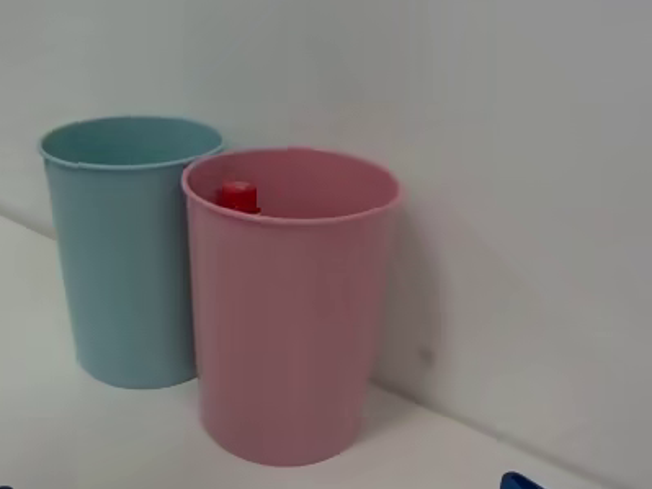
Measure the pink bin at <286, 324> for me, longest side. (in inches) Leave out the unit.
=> 10
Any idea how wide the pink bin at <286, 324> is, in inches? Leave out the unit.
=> 6
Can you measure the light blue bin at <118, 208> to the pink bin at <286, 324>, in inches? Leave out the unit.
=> 7
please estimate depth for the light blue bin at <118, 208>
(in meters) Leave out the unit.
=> 0.52
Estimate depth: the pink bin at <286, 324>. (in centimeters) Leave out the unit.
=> 46
